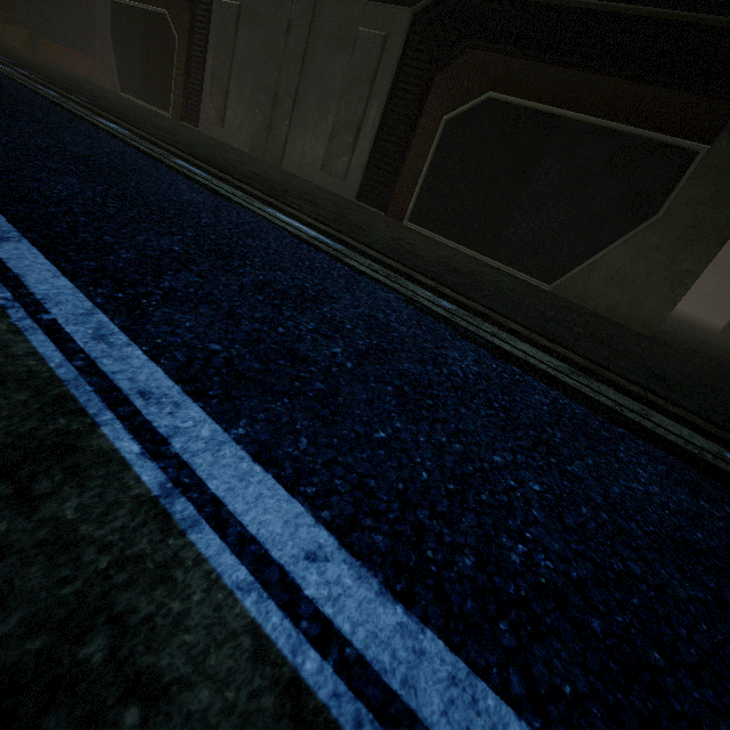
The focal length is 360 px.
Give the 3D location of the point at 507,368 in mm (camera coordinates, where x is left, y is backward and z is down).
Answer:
(-1149, -2953, 32)

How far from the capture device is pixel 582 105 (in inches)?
286

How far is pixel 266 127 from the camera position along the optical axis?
38.4ft

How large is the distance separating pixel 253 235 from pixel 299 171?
29.7ft

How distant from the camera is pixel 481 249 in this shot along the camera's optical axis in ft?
29.3

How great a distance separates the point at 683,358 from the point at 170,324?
810 centimetres

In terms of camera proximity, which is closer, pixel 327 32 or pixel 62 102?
pixel 62 102

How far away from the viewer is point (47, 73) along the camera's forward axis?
39.1 feet

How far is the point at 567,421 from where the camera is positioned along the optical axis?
247 cm

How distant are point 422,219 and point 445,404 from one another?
8.62 meters

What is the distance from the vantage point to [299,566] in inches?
39.4

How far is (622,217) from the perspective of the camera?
732 cm

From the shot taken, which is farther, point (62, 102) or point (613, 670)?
point (62, 102)

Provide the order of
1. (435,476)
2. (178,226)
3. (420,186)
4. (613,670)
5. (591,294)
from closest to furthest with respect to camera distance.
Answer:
1. (613,670)
2. (435,476)
3. (178,226)
4. (591,294)
5. (420,186)

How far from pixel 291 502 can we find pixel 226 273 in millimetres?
1989

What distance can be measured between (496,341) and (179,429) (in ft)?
9.83

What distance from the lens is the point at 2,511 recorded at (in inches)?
34.8

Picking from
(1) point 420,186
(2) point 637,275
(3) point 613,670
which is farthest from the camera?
(1) point 420,186

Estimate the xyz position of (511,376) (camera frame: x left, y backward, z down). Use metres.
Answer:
(-1.14, -2.83, 0.09)

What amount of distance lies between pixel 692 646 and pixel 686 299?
4768 centimetres

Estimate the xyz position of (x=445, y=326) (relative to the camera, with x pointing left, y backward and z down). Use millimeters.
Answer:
(-740, -3359, -352)

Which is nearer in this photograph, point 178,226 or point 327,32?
point 178,226

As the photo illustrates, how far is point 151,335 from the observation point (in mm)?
1670
